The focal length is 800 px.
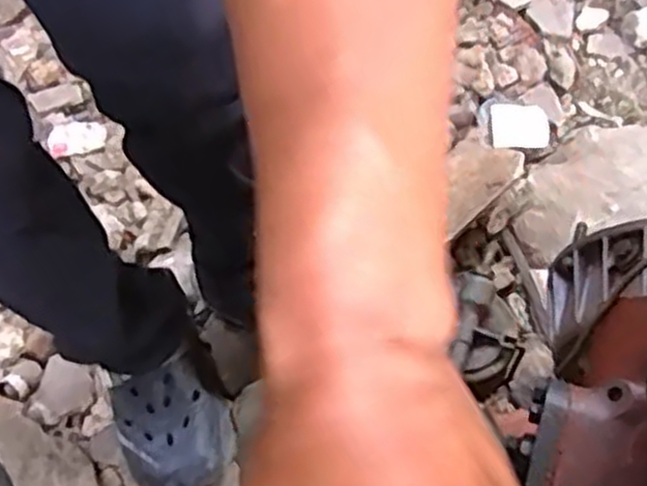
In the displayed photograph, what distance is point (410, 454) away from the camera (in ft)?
0.645

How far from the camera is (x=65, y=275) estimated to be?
73.8 centimetres

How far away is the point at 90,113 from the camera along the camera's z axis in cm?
121.6

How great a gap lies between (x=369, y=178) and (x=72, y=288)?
1.930 ft

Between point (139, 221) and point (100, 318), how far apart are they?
0.380m

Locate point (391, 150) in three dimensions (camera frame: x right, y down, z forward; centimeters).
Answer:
(1.8, -2.4, 20.8)

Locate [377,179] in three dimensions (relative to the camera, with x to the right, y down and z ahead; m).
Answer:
(0.014, -0.016, 0.205)

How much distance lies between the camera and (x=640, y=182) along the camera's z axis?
100.5 centimetres

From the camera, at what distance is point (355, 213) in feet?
0.672

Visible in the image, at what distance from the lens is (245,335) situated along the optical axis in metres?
0.975

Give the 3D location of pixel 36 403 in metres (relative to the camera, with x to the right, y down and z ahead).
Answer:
(-0.343, 0.194, 0.996)

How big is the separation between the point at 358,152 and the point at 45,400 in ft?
2.927

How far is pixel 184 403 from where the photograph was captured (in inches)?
35.22

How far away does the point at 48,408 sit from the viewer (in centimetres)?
99.4

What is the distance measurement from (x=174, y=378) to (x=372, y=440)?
0.731 m

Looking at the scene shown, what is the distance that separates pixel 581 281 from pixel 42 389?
2.250ft

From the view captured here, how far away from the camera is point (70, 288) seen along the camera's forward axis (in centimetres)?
74.1
